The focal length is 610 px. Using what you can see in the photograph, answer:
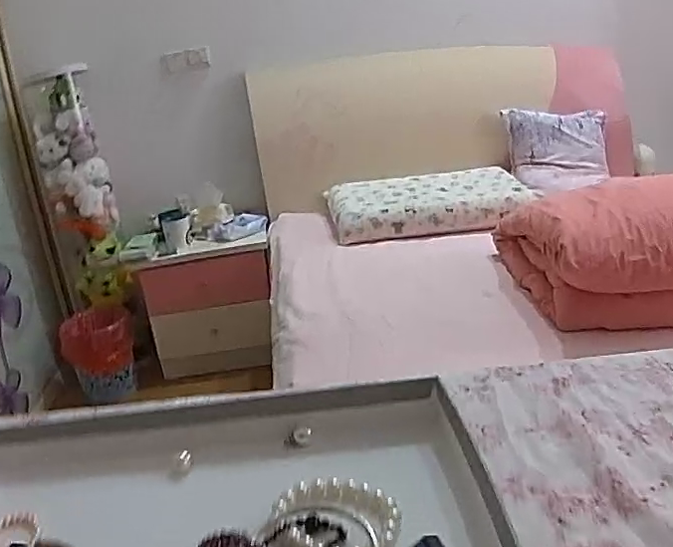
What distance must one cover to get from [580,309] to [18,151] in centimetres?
195.7

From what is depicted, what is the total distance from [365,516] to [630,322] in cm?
103.7

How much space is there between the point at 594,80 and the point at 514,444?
221.9 cm

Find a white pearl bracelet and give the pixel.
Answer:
[351,501]

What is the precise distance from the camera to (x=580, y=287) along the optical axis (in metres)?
1.144

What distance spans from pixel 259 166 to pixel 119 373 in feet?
2.963

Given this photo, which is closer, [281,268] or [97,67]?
[281,268]

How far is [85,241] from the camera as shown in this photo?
2085 millimetres

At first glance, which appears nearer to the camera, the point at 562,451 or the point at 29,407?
the point at 562,451

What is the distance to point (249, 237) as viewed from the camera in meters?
2.049

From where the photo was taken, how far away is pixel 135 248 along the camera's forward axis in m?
2.003

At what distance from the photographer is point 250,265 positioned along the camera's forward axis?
1993 mm

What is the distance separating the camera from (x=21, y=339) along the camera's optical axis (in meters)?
1.885

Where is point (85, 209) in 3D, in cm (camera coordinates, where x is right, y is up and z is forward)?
(-86.8, 24.7, 203.5)

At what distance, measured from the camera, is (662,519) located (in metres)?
0.278

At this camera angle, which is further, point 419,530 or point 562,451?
point 562,451

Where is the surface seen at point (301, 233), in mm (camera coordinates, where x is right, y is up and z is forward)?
(-113, 131, 2018)

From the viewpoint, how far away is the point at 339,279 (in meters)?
1.573

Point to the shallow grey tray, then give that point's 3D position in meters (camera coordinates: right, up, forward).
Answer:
(476, 481), at (0.075, -0.104, 0.301)
